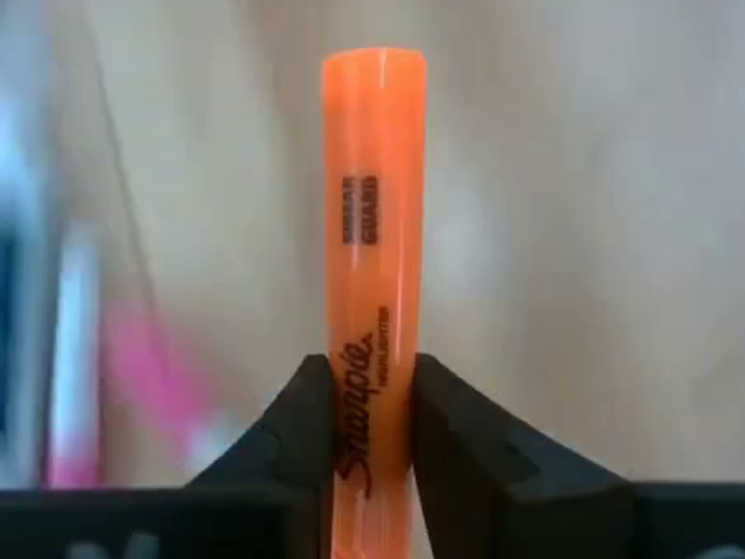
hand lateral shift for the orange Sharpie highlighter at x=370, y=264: 2 millimetres left
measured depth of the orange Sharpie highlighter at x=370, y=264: 87 millimetres
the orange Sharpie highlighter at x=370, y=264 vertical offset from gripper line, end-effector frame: 28 millimetres up
